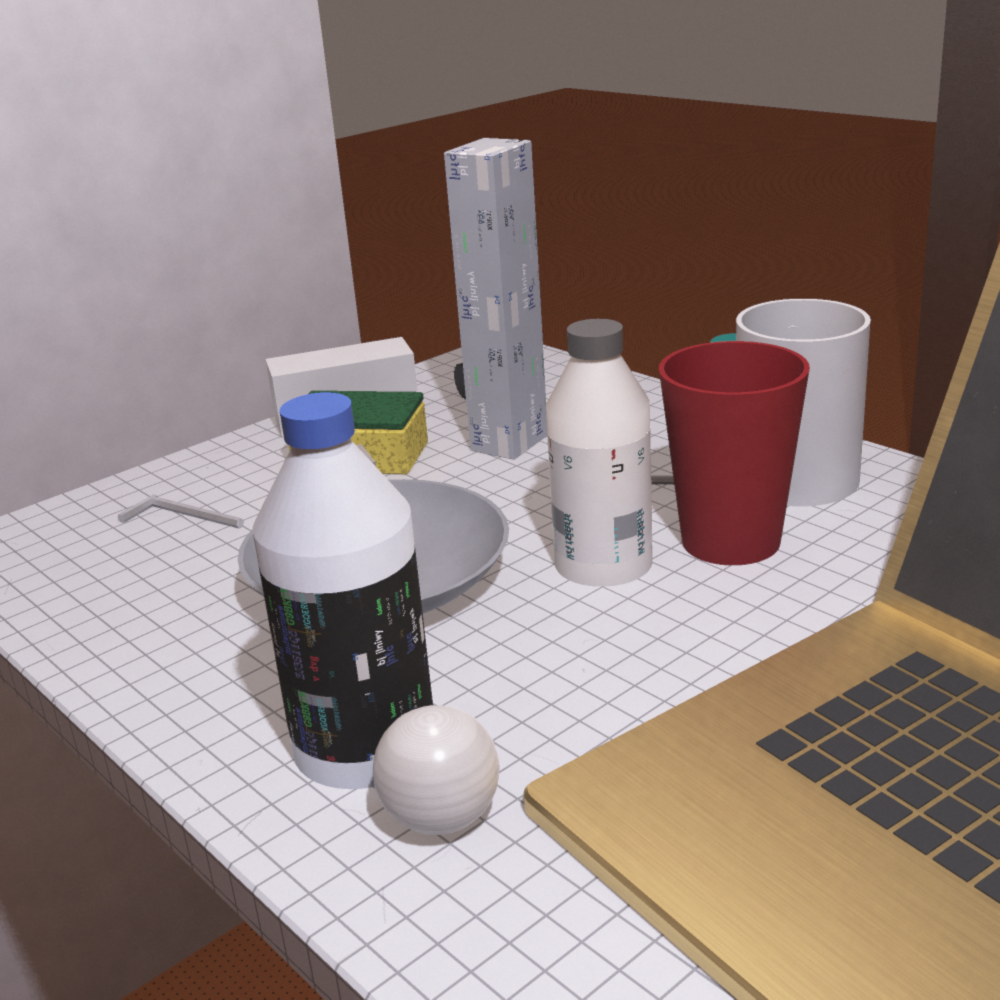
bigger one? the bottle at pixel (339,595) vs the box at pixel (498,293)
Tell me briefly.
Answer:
In real life, the box.
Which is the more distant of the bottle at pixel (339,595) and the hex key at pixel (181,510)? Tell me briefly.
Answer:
The hex key sits farther back.
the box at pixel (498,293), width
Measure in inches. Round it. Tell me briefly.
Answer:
About 2 inches across.
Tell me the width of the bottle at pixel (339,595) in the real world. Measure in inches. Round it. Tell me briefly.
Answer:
Approximately 3 inches.
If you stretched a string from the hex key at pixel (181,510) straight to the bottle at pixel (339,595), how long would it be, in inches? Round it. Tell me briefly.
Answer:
About 14 inches, straight-line.
